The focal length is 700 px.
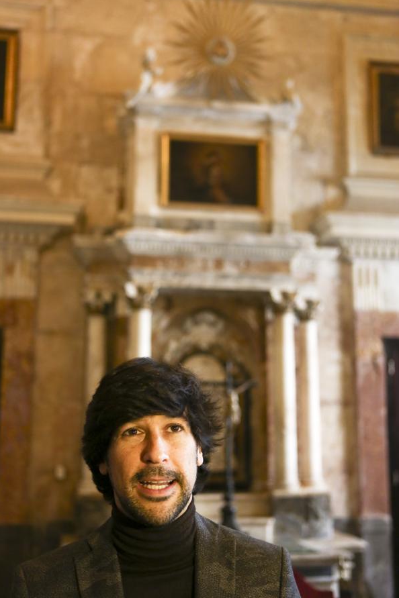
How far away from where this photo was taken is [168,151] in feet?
24.9

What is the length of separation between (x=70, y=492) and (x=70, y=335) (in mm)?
1714

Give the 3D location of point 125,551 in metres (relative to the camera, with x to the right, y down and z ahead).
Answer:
(-0.19, 0.64, 1.78)

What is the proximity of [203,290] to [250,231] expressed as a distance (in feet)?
2.71

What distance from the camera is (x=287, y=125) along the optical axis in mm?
7730

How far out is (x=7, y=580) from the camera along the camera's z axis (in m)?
7.23

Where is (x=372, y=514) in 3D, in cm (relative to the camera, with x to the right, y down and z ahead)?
(195, 243, 789)

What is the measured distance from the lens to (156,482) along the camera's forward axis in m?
1.74

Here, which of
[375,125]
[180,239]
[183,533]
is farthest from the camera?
[375,125]

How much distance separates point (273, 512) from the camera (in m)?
7.25

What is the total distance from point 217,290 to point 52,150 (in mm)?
2583

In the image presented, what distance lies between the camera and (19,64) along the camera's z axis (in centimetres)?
819

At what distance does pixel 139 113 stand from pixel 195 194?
1.06 metres

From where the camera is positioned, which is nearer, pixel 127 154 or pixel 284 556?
pixel 284 556

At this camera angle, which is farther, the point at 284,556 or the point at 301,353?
the point at 301,353

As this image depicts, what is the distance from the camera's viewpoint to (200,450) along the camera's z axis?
2.02 meters

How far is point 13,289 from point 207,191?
7.99ft

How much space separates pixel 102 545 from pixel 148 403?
1.26ft

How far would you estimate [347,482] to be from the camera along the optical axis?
26.4 ft

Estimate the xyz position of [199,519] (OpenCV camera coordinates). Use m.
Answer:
(0.00, 0.60, 1.91)

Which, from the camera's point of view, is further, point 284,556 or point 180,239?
point 180,239

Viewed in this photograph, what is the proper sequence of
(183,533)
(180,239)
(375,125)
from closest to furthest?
(183,533), (180,239), (375,125)

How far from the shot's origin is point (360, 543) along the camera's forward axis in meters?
7.05
